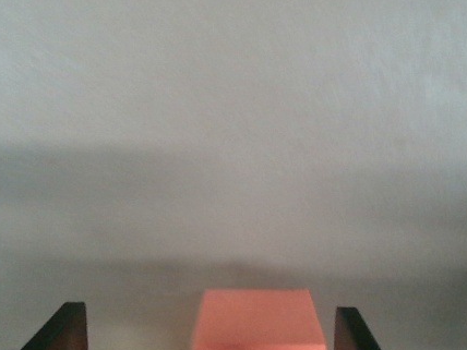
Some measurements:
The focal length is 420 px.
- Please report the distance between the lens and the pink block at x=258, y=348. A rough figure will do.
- roughly 18 cm
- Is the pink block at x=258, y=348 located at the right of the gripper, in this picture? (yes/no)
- yes
